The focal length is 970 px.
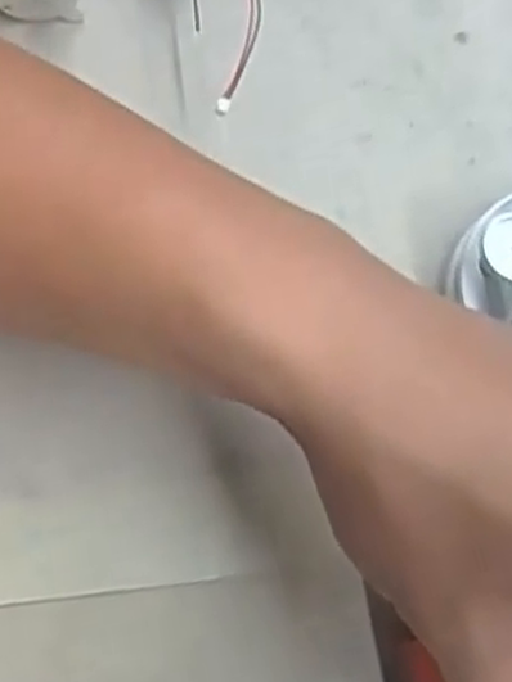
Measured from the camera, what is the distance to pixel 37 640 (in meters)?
0.306

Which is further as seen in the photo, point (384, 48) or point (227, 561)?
point (384, 48)

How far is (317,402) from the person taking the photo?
0.216 meters

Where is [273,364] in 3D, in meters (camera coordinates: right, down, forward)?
(0.004, 0.004, 0.216)

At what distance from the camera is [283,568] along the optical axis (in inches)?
12.31

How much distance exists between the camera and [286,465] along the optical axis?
0.317 metres

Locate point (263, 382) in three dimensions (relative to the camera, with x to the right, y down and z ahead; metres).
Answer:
(0.001, 0.008, 0.220)

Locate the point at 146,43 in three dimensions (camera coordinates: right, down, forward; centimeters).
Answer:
(-4.0, -10.8, 33.9)

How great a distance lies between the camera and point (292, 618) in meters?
0.311

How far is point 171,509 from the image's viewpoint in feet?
1.031

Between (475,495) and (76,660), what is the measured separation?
150 mm

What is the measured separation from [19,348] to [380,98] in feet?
0.505

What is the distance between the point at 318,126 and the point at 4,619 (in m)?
0.191

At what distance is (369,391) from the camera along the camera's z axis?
8.40 inches

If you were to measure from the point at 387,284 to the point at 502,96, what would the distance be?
147 millimetres

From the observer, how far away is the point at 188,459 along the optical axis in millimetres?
317

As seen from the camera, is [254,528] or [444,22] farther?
[444,22]

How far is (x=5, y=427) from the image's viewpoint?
0.314 m

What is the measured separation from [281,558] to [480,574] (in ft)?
0.331

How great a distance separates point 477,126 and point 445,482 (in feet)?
0.572
